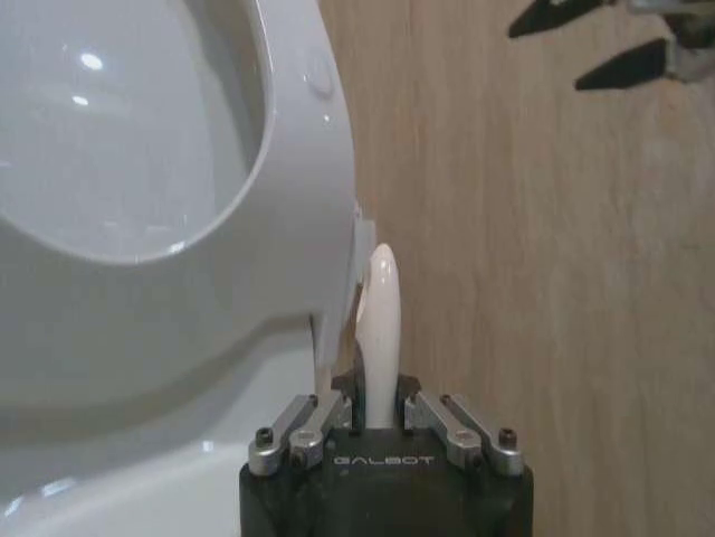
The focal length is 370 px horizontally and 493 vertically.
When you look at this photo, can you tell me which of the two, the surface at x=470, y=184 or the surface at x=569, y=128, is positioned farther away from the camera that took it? surface at x=470, y=184
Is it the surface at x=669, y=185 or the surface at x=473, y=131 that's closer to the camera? surface at x=669, y=185
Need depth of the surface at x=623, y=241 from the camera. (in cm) 41.7
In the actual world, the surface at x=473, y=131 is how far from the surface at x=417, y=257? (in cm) 17.5
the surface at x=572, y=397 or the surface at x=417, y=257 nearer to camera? surface at x=572, y=397
